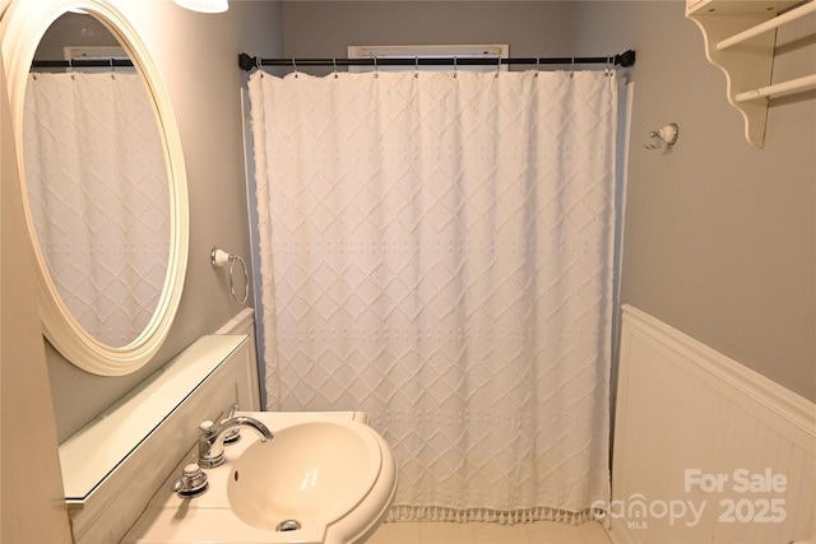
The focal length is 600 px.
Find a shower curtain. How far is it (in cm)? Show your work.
Pixel: (448, 278)
Opposite edges: (375, 75), (532, 519)
Size in pixels = √((532 - 375)² + (519 - 75)²) = 471 px
True size ≈ 156.1 cm
Distance = focal length × true size / size in pixels = 600 × 156.1 / 471 = 198.9 cm
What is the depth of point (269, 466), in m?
1.41
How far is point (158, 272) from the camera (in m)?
1.38
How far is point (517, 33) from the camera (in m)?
2.54
